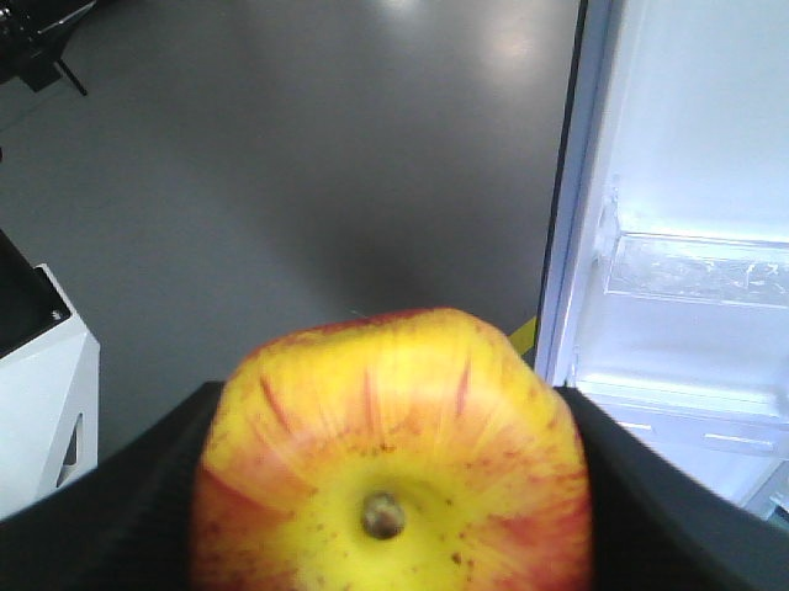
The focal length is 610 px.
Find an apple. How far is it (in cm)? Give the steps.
Pixel: (387, 452)
Edge pixels: (204, 449), (582, 449)
Span in pixels = 582 - 204 = 378 px
Actual span: about 5.7 cm
Distance from the camera = focal length * actual span / span in pixels = 610 * 5.7 / 378 = 9.2 cm
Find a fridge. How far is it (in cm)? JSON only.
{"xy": [674, 234], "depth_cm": 52.4}
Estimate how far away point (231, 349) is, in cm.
143.4
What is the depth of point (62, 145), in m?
2.096
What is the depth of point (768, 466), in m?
0.866
